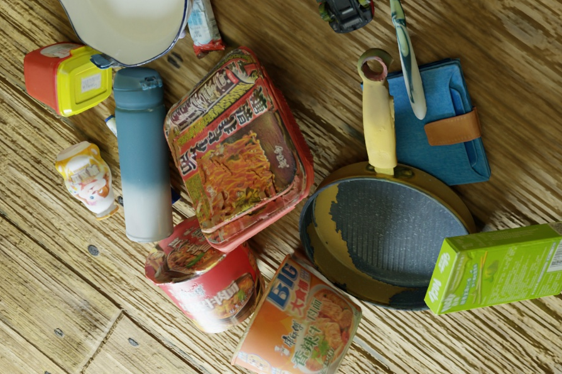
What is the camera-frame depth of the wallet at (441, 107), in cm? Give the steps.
Edge pixels: (420, 65), (451, 185)
Physical size parallel to the image plane ≈ 12.9 cm
Size in the image = sqrt((451 - 420)^2 + (185 - 65)^2) = 124 px
Focal length ≈ 580 px
Depth = focal length * physical size / size in the image = 580 * 12.9 / 124 = 60.3 cm
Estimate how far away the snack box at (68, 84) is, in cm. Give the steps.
Edge pixels: (24, 79), (112, 79)
Physical size parallel to the image plane ≈ 11.0 cm
Size in the image = 112 - 24 = 88 px
Depth = focal length * physical size / size in the image = 580 * 11.0 / 88 = 72.5 cm
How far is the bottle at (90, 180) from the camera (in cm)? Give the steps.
Edge pixels: (72, 145), (109, 216)
Physical size parallel to the image plane ≈ 11.2 cm
Size in the image = sqrt((109 - 72)^2 + (216 - 145)^2) = 80 px
Depth = focal length * physical size / size in the image = 580 * 11.2 / 80 = 81.2 cm
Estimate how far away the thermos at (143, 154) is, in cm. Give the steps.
Edge pixels: (135, 67), (151, 242)
Physical size parallel to the image plane ≈ 22.3 cm
Size in the image = sqrt((151 - 135)^2 + (242 - 67)^2) = 176 px
Depth = focal length * physical size / size in the image = 580 * 22.3 / 176 = 73.5 cm
